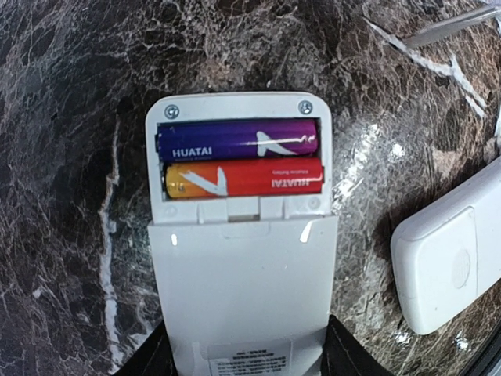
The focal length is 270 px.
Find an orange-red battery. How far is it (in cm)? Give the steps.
Location: (286, 175)
Opposite edges: (165, 181), (322, 174)
Span in the image = sqrt((322 - 165)^2 + (181 - 174)^2) = 157 px
Actual span: about 4.4 cm
Depth = focal length * actual span / span in the image = 270 * 4.4 / 157 = 7.6 cm
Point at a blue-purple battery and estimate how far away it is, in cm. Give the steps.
Location: (268, 137)
Opposite edges: (157, 143), (316, 135)
Span in the image = sqrt((316 - 157)^2 + (143 - 135)^2) = 159 px
Actual span: about 4.4 cm
Depth = focal length * actual span / span in the image = 270 * 4.4 / 159 = 7.5 cm
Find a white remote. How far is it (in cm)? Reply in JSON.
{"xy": [446, 247], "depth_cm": 7.5}
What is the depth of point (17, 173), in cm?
8.3
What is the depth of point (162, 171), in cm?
7.3
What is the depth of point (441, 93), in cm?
8.4
